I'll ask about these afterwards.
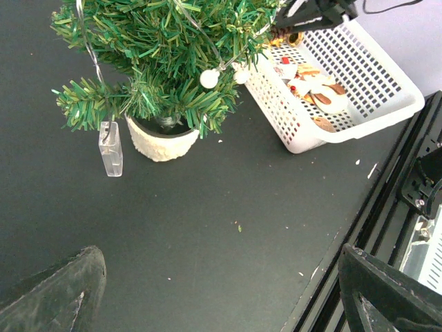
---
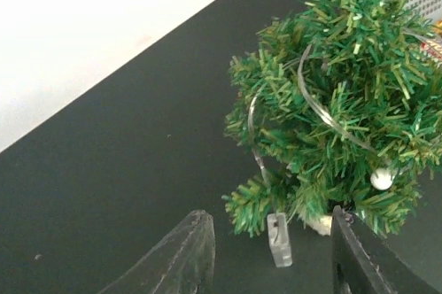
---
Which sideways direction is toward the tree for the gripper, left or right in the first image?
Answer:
left
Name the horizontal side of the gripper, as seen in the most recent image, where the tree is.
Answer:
right
